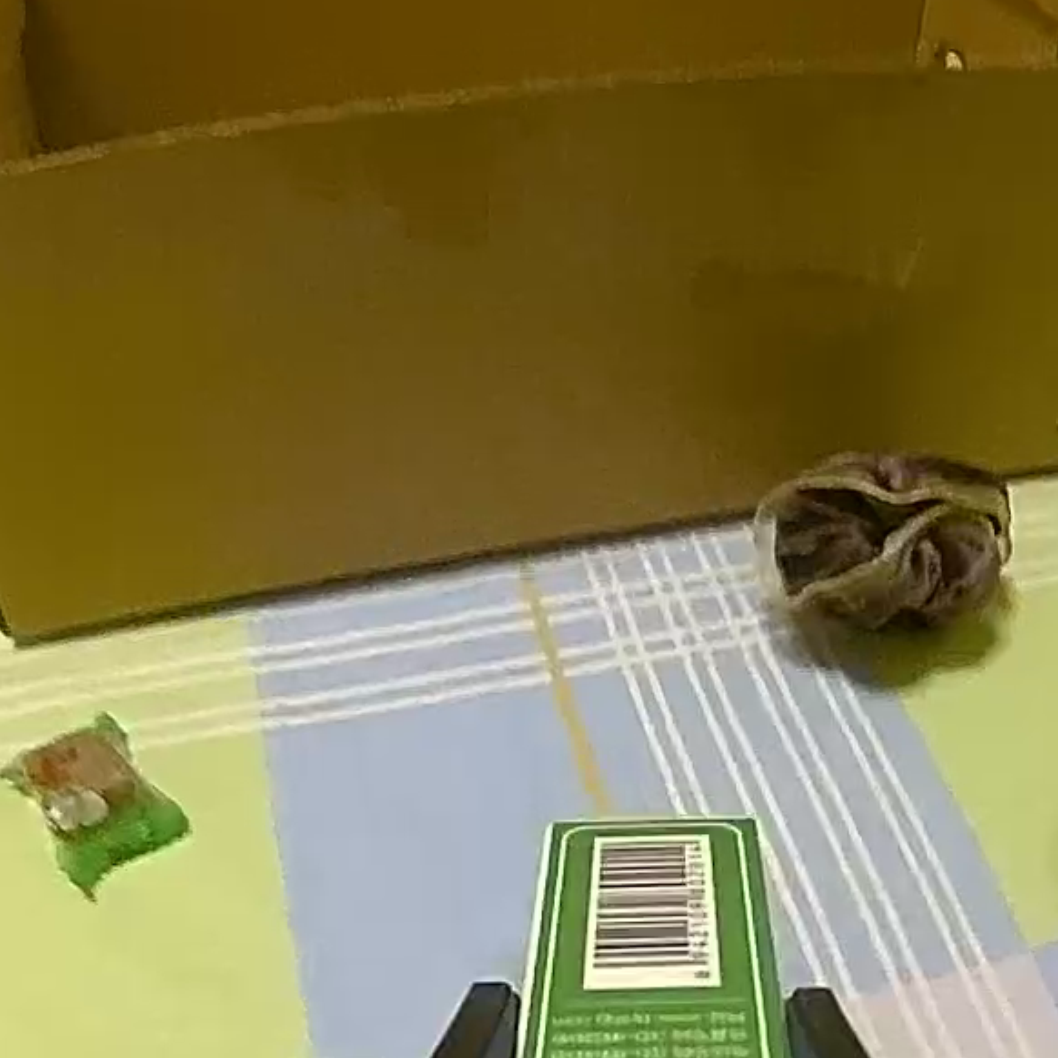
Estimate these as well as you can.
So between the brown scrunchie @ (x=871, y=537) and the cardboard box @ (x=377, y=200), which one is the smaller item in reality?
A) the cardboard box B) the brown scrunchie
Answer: B
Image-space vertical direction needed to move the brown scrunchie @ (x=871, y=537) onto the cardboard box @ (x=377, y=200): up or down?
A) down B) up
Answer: B
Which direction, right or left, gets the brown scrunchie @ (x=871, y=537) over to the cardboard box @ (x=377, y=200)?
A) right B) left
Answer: B
